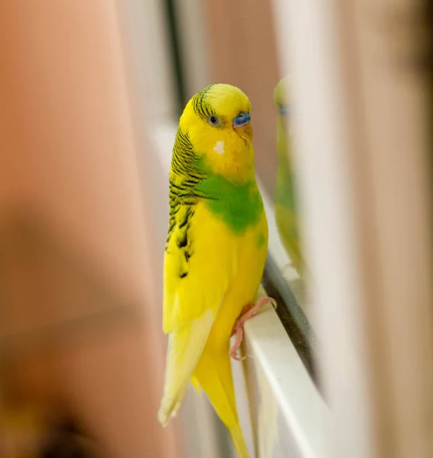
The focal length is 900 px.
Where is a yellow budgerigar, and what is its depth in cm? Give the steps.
Position in the image: (210, 252)
Edge pixels: (219, 84), (238, 453)
Size in the image = √((238 - 219)² + (453 - 84)²) = 369 px
Physical size ≈ 17.0 cm
Distance from the camera = focal length · physical size / size in the image = 900 · 17.0 / 369 = 41.5 cm
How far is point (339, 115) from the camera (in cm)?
24.5
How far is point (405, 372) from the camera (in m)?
0.254
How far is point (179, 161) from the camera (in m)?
0.416
